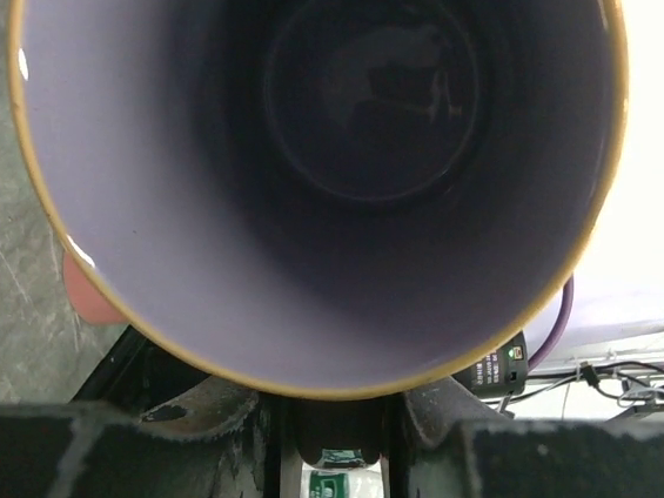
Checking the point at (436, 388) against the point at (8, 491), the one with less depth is the point at (8, 491).
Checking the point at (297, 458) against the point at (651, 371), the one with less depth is the point at (297, 458).
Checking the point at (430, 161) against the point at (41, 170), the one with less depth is the point at (41, 170).
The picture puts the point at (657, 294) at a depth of 75.2cm.
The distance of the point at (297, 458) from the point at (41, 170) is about 8.0cm.
